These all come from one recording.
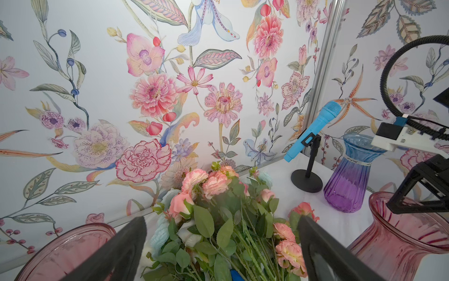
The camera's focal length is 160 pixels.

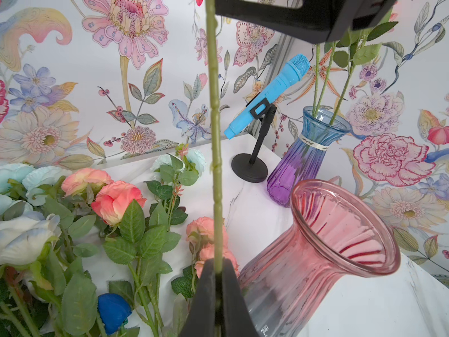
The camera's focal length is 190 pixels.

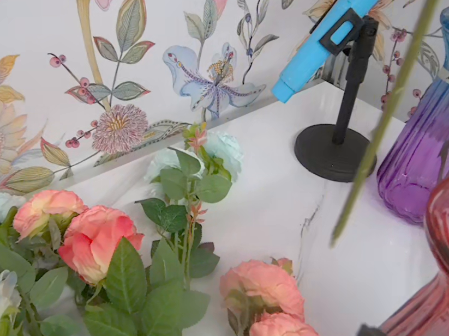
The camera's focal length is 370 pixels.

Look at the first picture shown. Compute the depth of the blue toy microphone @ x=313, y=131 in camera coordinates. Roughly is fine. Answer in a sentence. The distance from the camera to the blue toy microphone @ x=313, y=131 comes out to 0.52 m.
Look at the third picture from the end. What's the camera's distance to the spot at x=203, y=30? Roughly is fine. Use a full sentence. Looking through the camera, the spot at x=203, y=30 is about 0.42 m away.
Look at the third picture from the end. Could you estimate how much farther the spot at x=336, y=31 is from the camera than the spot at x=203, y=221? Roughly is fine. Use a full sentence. Compared with the spot at x=203, y=221, the spot at x=336, y=31 is farther from the lens by 0.28 m.
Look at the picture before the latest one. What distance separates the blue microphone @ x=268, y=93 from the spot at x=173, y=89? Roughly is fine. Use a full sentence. From the blue microphone @ x=268, y=93 to the spot at x=173, y=89 it is 0.23 m.
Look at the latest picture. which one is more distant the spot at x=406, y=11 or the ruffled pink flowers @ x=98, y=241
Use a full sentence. Between the ruffled pink flowers @ x=98, y=241 and the spot at x=406, y=11, the one that lies farther from the camera is the spot at x=406, y=11.
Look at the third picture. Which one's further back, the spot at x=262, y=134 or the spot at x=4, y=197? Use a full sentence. Seen from the camera, of the spot at x=262, y=134 and the spot at x=4, y=197 the further one is the spot at x=262, y=134.
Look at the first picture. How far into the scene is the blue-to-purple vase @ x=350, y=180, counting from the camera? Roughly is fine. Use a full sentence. Looking through the camera, the blue-to-purple vase @ x=350, y=180 is about 0.47 m away.
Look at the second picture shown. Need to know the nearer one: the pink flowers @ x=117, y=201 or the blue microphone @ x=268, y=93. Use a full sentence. Out of the pink flowers @ x=117, y=201 and the blue microphone @ x=268, y=93, closest to the camera is the pink flowers.
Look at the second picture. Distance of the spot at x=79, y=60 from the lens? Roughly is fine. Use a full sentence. The image puts the spot at x=79, y=60 at a depth of 0.32 m.
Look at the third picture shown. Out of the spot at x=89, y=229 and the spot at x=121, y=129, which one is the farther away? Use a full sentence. For the spot at x=89, y=229 versus the spot at x=121, y=129, the deeper object is the spot at x=121, y=129.
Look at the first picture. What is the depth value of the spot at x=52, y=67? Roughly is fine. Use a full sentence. In camera coordinates, the spot at x=52, y=67 has a depth of 0.31 m.
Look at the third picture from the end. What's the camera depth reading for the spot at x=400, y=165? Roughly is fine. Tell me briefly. The spot at x=400, y=165 sits 0.55 m from the camera.
